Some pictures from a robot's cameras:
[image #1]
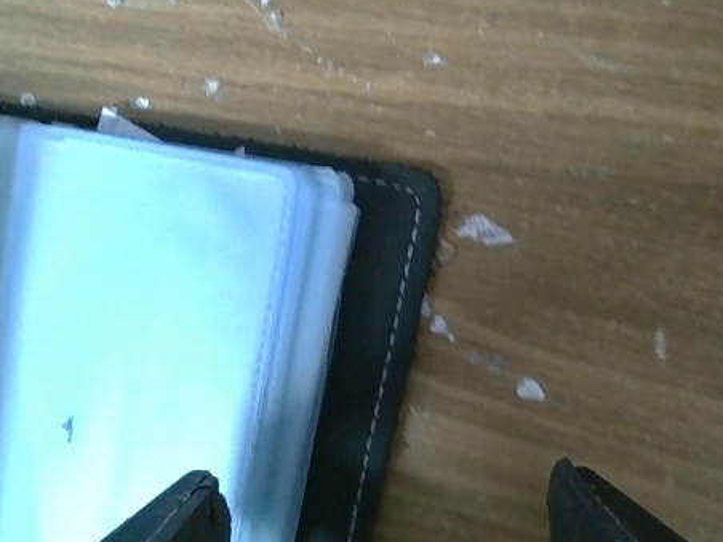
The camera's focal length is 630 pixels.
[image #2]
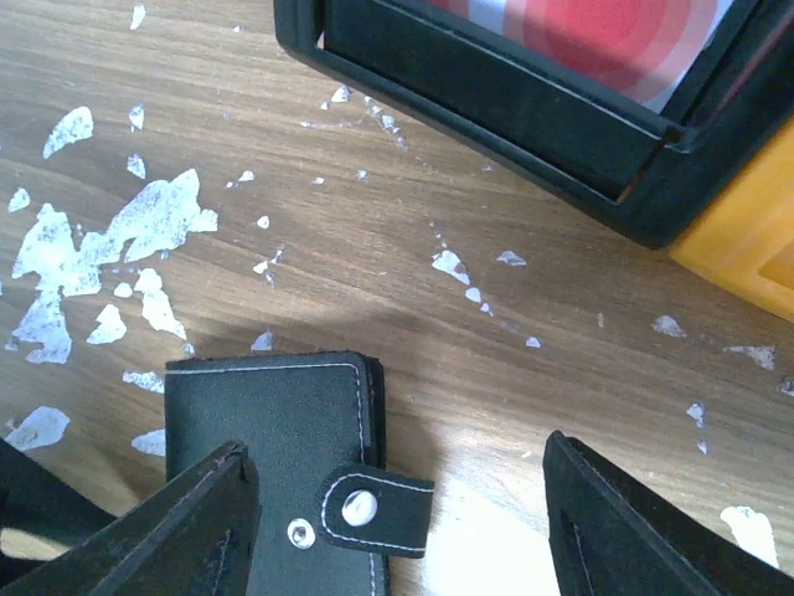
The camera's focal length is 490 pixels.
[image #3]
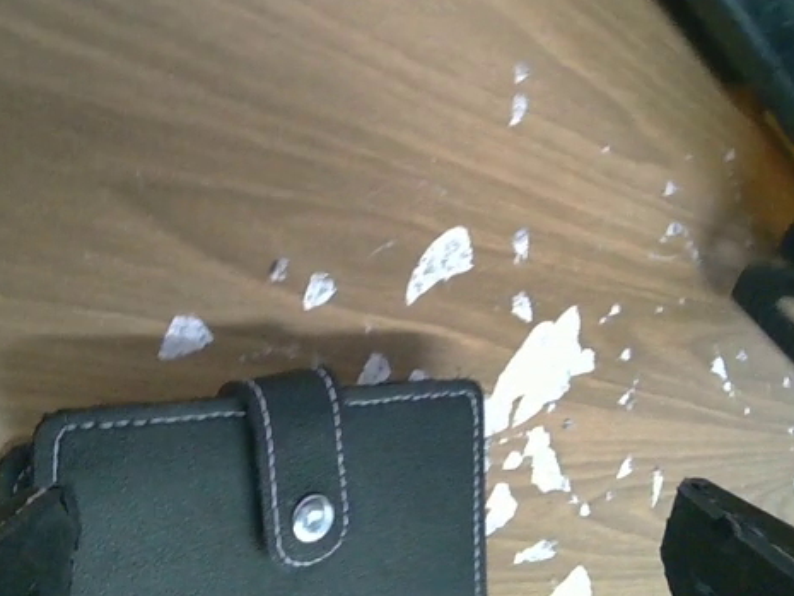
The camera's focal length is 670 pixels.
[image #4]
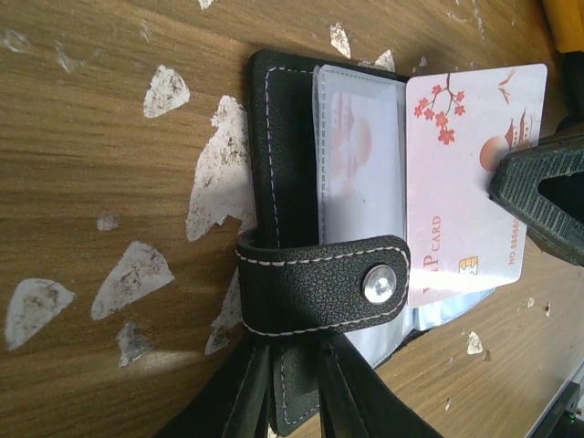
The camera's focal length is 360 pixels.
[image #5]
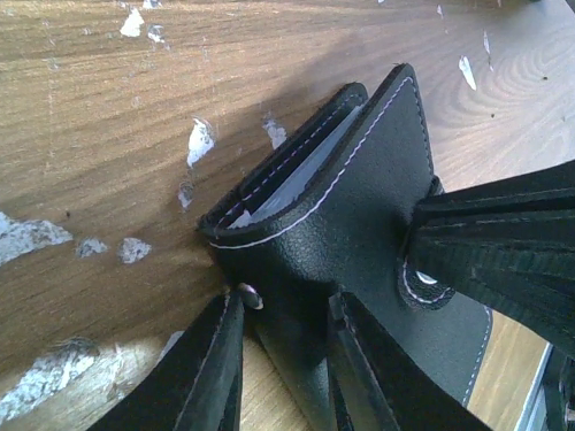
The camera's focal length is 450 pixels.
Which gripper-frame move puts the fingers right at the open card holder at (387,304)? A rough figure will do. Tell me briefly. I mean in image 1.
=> 0cm left, 2cm up and 2cm forward in the gripper frame.
